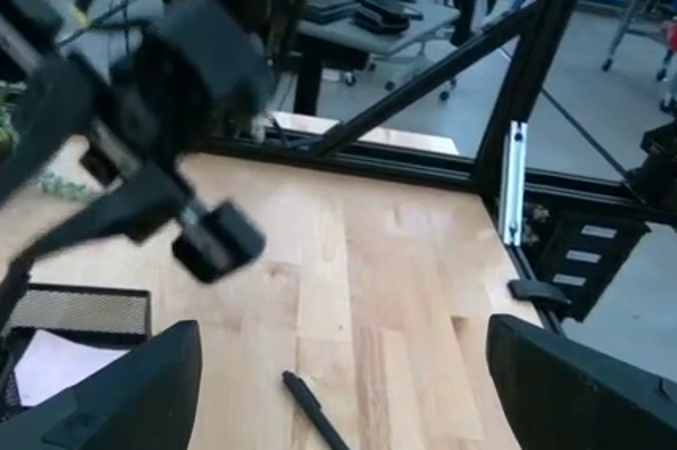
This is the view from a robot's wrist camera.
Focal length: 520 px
measured fingertip distance to the organizer at <100, 317> ... 300 mm
gripper translation to the black pen at <294, 382> ... 10 mm to the left, then 164 mm down, then 217 mm forward
